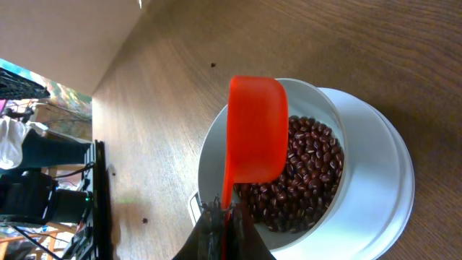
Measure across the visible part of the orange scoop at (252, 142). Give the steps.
Actual size: about 2.5 cm
Edges: (227, 141), (287, 145)
Apparent size = sqrt((287 - 227)^2 + (145 - 141)^2) = 60 px
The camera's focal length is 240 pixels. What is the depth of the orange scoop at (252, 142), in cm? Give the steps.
Depth = focal length * actual size / apparent size = 240 * 2.5 / 60 = 10.0 cm
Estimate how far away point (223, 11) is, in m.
0.43
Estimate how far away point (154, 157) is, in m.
0.42
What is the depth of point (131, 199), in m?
0.43
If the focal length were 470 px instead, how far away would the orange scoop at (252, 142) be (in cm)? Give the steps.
Depth = focal length * actual size / apparent size = 470 * 2.5 / 60 = 19.6 cm
